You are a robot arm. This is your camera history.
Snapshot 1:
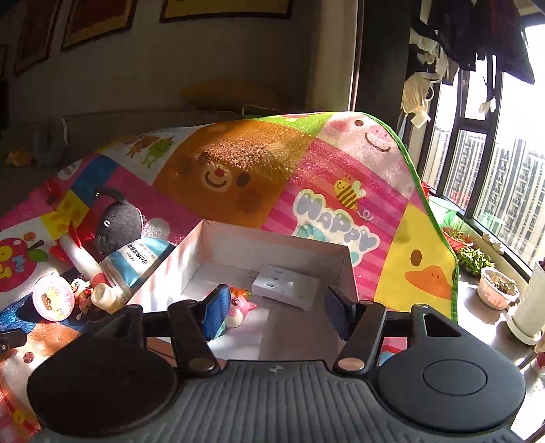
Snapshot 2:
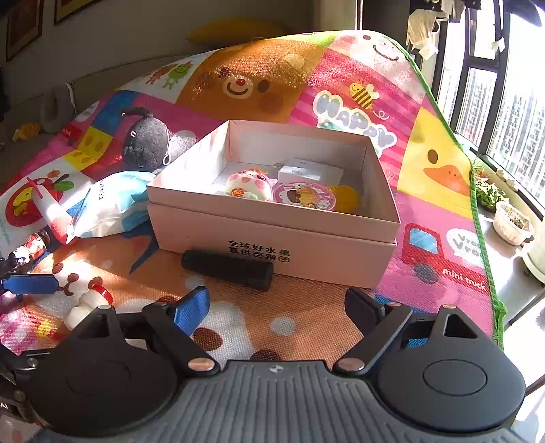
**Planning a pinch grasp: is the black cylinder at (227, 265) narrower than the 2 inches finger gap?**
yes

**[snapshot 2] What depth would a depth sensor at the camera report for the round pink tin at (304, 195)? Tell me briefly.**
Looks like 8.8 inches.

